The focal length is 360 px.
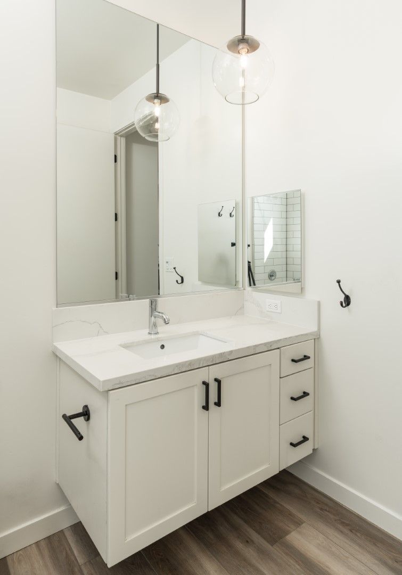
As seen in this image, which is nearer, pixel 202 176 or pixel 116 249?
pixel 116 249

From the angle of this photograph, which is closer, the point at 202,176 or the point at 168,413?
the point at 168,413

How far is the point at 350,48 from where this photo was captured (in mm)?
1646

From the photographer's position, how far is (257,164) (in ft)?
7.04

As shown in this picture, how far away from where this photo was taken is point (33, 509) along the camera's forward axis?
62.1 inches

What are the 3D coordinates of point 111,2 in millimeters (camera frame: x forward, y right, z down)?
(1718, -430, -1360)

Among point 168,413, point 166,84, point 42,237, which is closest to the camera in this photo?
point 168,413

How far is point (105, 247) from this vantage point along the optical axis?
173 centimetres

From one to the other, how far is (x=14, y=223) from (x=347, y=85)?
1.61 metres

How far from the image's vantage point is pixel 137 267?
1.84 meters

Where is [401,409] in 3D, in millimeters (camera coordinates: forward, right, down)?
(1542, 859, 522)

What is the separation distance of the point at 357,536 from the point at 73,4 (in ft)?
8.70

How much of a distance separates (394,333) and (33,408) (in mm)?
1593

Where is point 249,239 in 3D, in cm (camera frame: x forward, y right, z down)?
(219, 30, -29)

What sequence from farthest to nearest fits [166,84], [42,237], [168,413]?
[166,84] > [42,237] > [168,413]

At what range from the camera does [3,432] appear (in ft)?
4.89

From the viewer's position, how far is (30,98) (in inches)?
59.1

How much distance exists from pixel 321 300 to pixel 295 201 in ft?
1.77

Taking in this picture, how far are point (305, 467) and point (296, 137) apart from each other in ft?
5.80

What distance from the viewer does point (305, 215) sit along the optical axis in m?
1.89

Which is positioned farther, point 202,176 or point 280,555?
point 202,176

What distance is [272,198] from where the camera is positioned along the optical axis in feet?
6.68

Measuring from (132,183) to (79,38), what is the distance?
66cm
